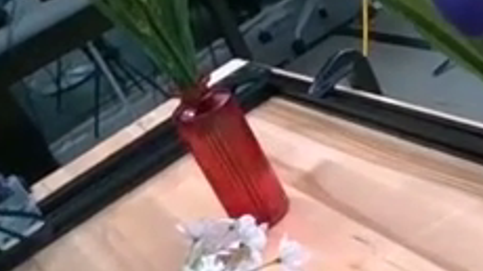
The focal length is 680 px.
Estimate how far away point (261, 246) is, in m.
0.525
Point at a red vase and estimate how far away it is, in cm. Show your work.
Pixel: (219, 139)
Endpoints: (193, 88), (262, 220)
Apparent span = sqrt((262 - 193)^2 + (220 - 88)^2) = 149 px
Physical span ≈ 12.0 cm
Distance = focal length * physical span / apparent span = 680 * 12.0 / 149 = 54.8 cm
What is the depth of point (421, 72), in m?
2.769
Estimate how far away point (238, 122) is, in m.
0.528
